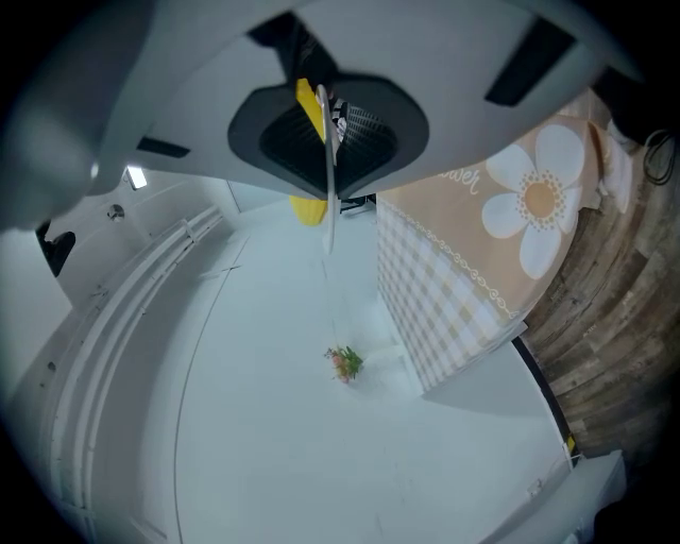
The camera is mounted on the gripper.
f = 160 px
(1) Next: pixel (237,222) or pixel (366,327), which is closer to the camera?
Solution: pixel (366,327)
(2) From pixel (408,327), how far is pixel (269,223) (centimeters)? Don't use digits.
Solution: two hundred forty-nine centimetres
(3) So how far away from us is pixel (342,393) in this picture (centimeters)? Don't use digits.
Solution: sixty-five centimetres
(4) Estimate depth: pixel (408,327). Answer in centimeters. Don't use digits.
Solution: fifty-eight centimetres
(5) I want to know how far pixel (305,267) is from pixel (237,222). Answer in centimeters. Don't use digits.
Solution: one hundred ninety-four centimetres
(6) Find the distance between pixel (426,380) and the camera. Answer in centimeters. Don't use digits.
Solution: forty-seven centimetres
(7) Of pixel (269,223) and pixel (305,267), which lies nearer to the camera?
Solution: pixel (305,267)
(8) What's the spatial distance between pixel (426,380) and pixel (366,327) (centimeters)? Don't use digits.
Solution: forty-six centimetres
